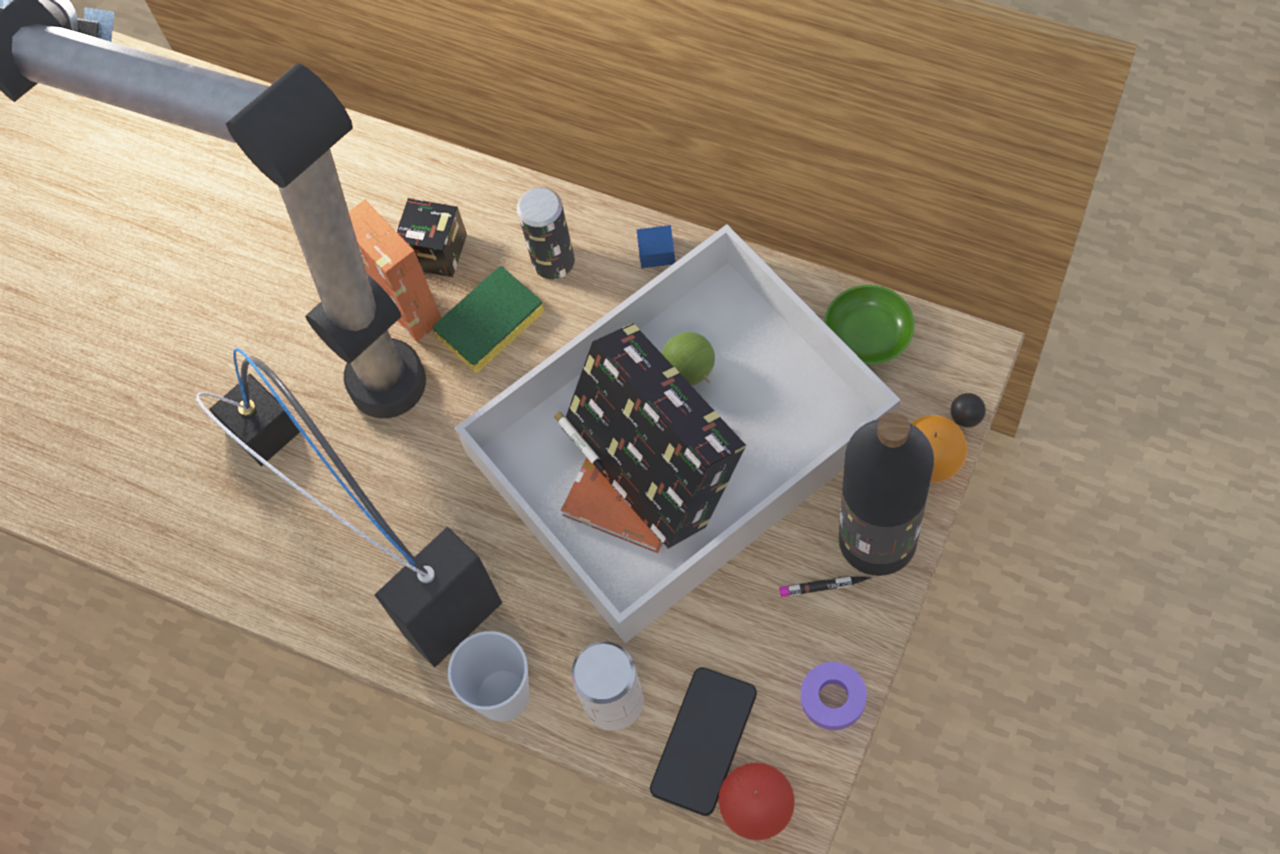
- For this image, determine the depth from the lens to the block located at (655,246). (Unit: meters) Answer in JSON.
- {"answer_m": 2.01}
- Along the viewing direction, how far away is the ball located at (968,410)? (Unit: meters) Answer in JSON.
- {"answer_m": 1.88}
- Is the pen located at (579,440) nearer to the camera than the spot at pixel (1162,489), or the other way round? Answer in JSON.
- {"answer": "pen located at (579,440)"}
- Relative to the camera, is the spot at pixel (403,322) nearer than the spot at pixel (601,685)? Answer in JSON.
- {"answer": false}
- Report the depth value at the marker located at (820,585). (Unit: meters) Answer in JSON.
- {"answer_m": 1.84}
